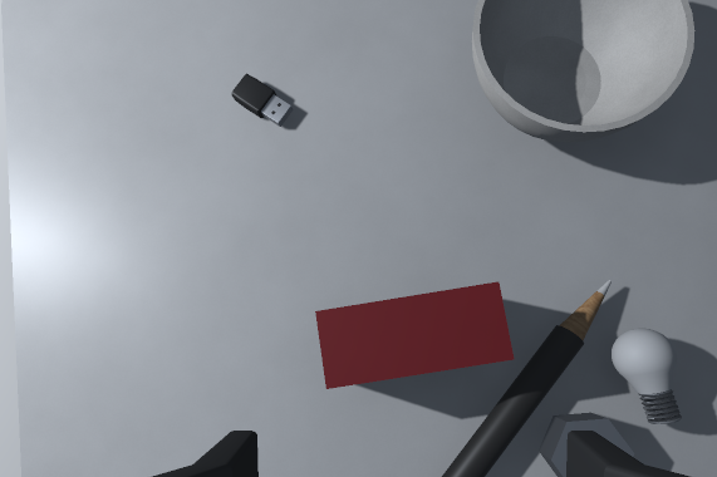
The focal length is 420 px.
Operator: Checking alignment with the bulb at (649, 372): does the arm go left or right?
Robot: right
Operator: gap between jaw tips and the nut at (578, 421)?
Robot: approximately 11.6cm
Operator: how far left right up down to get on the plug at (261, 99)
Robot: 7.2cm to the left, then 13.9cm up
